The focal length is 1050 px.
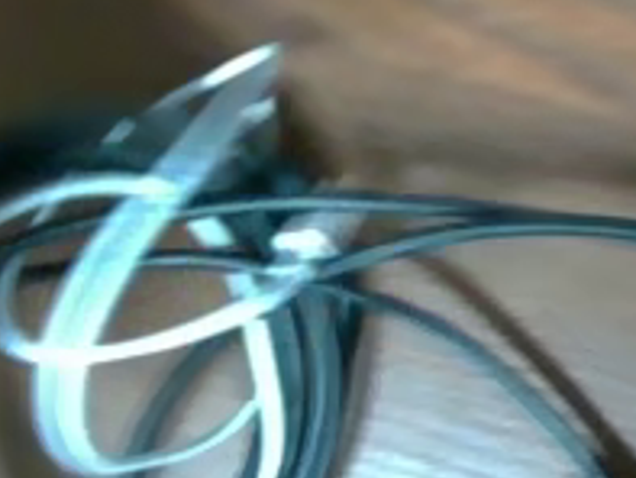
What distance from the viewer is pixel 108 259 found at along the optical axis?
0.256 m

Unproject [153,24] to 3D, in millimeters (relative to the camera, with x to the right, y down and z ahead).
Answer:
(-39, -53, 275)

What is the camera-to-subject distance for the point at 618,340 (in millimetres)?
233

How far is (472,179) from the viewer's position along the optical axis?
0.807ft

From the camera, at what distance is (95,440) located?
27.4cm

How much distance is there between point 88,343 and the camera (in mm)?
272

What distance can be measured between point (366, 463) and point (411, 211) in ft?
0.201

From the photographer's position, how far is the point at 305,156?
26.0 centimetres

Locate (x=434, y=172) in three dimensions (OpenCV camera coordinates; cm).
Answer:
(2.8, -1.6, 24.9)

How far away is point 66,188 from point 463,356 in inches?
3.92

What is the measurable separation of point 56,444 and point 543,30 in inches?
6.27

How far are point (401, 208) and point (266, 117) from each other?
42mm

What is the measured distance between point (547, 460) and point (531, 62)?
0.093m

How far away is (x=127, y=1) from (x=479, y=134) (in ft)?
0.317

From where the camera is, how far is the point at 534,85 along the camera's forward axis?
0.796 ft

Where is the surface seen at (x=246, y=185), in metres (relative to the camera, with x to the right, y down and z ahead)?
(-0.016, -0.013, 0.259)

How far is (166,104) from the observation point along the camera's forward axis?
271 millimetres

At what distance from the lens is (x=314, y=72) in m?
0.260
